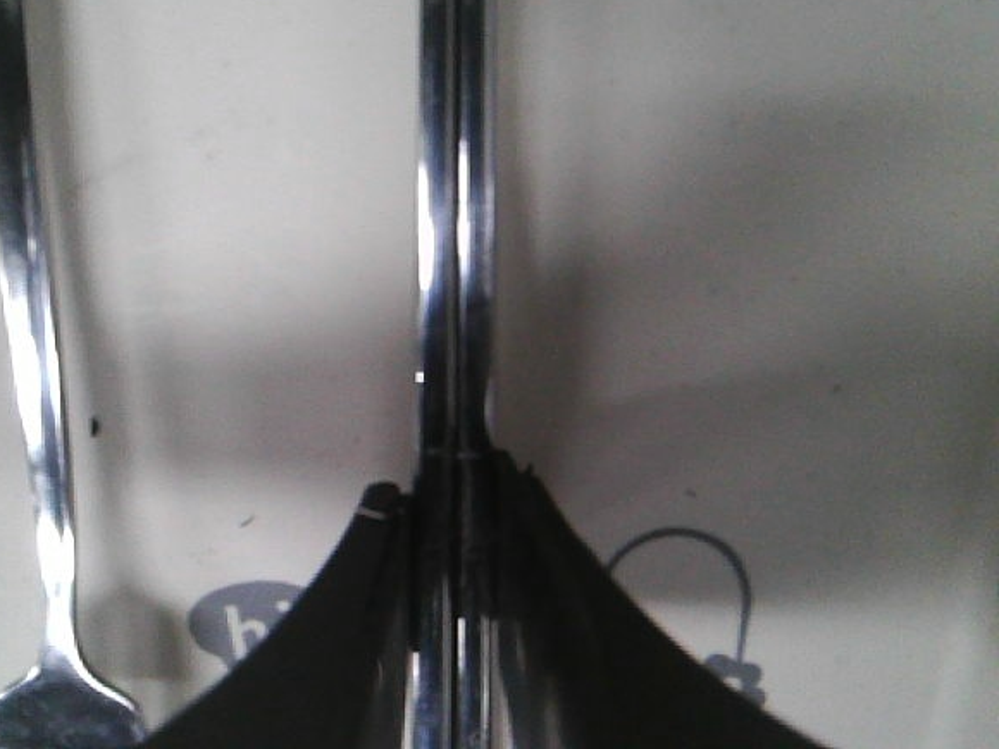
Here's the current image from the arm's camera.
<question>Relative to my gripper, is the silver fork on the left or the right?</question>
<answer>left</answer>
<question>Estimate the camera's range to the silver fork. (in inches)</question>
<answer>5.0 inches</answer>
